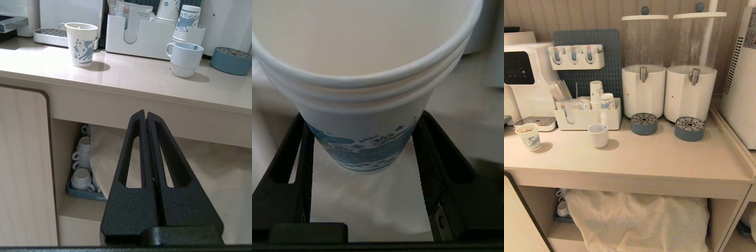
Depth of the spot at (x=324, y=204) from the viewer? ~0.991 metres
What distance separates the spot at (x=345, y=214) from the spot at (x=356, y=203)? ~0.094 metres
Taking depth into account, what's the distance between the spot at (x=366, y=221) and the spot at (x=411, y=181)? ~0.258 metres
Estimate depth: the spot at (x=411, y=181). ~0.835 metres
